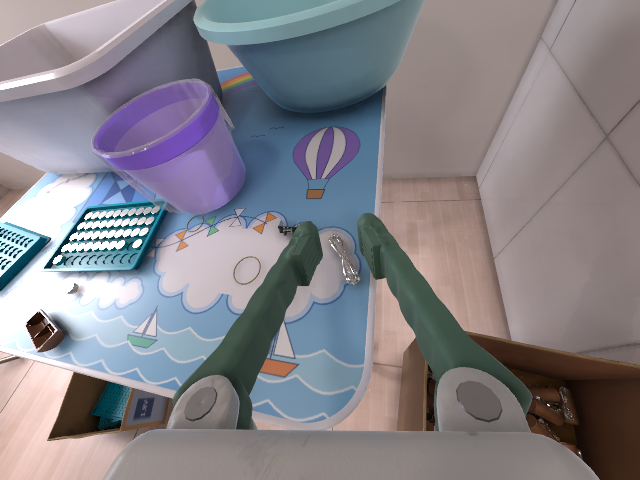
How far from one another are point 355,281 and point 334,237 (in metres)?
0.046

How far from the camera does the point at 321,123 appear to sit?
0.319 metres

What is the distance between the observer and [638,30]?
13.48 inches

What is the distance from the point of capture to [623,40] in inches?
14.33

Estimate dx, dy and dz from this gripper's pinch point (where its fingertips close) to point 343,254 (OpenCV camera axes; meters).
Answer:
(0.006, 0.014, 0.029)

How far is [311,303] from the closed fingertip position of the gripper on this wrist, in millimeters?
60

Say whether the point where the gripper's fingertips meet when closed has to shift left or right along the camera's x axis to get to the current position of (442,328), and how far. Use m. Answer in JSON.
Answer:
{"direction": "right", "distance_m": 0.028}

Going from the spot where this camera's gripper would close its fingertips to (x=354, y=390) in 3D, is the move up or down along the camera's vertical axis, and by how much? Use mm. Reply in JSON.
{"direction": "down", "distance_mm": 101}

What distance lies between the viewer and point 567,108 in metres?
0.473

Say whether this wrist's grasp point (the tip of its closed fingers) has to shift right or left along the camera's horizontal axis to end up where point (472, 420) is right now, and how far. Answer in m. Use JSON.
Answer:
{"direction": "right", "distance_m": 0.021}

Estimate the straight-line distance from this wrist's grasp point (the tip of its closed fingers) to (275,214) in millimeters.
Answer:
101

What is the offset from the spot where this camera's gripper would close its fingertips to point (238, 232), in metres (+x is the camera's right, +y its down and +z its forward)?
(-0.101, -0.006, 0.073)

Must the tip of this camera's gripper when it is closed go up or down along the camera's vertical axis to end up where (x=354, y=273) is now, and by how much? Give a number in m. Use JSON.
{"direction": "down", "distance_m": 0.029}

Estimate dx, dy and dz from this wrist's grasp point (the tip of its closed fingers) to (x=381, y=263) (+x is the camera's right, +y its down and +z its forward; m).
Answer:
(0.022, 0.016, -0.038)

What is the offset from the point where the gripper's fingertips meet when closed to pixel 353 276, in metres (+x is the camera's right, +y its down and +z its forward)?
(0.013, 0.032, 0.016)

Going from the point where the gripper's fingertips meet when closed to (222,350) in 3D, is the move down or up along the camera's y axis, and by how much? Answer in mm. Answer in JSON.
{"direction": "down", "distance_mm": 44}

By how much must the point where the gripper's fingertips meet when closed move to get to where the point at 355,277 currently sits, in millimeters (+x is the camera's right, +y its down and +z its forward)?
(14, 32, 14)

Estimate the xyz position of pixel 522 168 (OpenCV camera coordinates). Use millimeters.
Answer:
(536, -189, 622)
